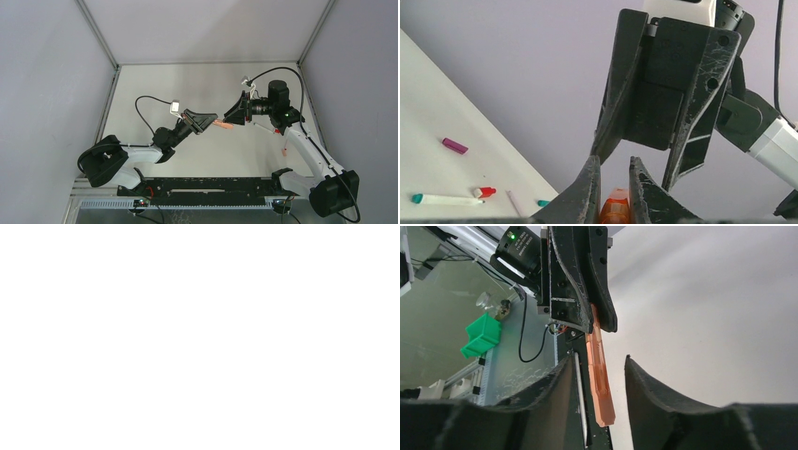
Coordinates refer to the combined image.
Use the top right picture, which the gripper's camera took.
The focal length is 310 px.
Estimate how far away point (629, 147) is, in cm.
74.1
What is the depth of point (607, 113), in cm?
19.4
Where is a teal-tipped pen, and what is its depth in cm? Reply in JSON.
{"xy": [447, 198], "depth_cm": 42.0}
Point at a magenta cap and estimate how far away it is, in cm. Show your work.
Location: (455, 146)
Opposite edges: (442, 140), (466, 151)
Apparent size = sqrt((466 - 442)^2 + (151 - 140)^2) = 26 px
Actual size ≈ 4.1 cm
Distance = focal length * actual size / apparent size = 310 * 4.1 / 26 = 48.9 cm
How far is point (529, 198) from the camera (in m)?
0.594
